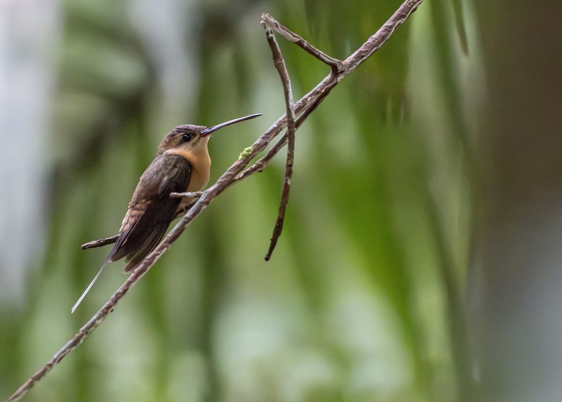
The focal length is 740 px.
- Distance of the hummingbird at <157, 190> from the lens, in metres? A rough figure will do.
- 0.34 m
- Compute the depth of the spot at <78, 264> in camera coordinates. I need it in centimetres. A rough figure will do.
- 41 cm
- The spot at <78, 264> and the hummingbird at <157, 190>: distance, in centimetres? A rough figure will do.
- 9 cm
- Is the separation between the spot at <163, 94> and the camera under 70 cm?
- yes
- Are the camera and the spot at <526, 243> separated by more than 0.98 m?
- no
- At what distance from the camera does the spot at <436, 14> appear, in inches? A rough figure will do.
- 18 in
